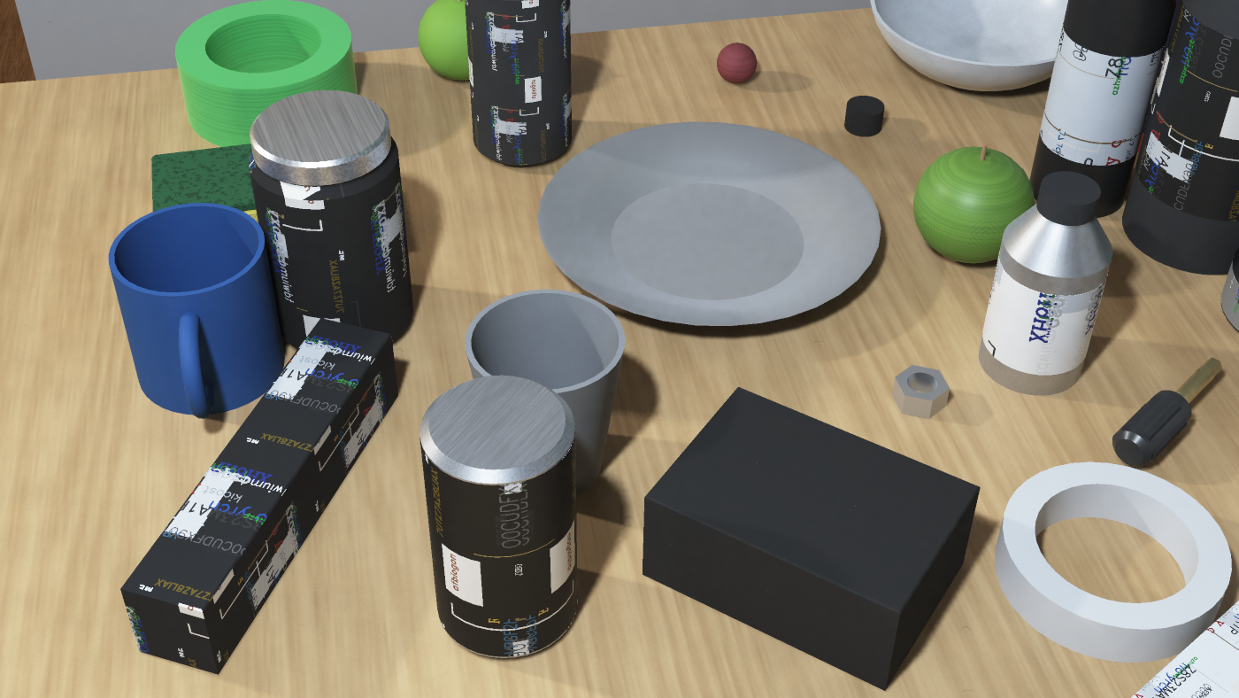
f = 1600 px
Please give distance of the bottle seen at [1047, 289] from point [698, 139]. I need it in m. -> 0.284 metres
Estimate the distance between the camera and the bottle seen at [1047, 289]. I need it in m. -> 0.826 metres
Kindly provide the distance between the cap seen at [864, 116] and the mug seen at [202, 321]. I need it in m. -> 0.464 metres
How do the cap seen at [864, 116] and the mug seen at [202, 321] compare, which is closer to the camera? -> The mug
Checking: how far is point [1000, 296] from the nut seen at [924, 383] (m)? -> 0.063 metres
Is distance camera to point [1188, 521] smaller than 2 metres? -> Yes
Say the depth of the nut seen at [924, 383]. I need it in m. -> 0.871 metres
